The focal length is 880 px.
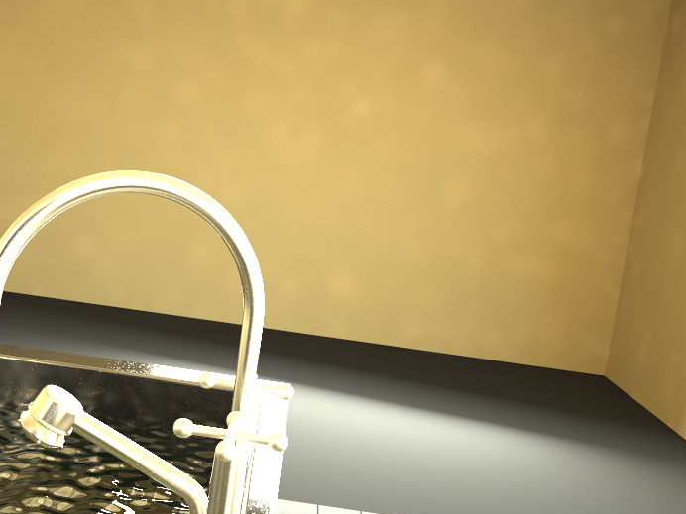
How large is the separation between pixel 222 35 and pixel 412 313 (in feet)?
7.49

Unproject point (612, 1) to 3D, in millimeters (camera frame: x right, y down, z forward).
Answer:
(1752, -1672, 5868)

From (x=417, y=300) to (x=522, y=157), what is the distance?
46.7 inches

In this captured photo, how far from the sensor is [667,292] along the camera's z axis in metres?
5.31

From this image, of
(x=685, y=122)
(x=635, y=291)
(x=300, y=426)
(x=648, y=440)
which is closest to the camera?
(x=300, y=426)

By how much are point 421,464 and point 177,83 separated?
3.26 meters

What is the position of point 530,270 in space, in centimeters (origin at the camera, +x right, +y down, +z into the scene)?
(127, 9, 606)

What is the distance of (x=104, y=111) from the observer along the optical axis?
5.86 m

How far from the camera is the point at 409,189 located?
5.98m

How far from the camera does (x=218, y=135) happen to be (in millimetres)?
5899

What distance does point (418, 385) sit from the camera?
16.8ft

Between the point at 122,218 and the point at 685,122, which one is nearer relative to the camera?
the point at 685,122

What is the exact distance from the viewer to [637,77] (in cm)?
593

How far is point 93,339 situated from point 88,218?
1208mm

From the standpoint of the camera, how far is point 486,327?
6.10m

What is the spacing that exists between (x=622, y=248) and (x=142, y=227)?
3252 millimetres

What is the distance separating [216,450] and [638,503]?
3378mm

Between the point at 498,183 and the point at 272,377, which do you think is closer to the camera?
the point at 272,377

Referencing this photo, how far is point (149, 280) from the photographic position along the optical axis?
19.7 ft

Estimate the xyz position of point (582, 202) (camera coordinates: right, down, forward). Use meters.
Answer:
(1.60, -0.37, 6.02)

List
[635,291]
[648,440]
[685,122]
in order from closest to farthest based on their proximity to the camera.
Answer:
[648,440], [685,122], [635,291]

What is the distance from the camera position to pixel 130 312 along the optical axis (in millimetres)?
5915
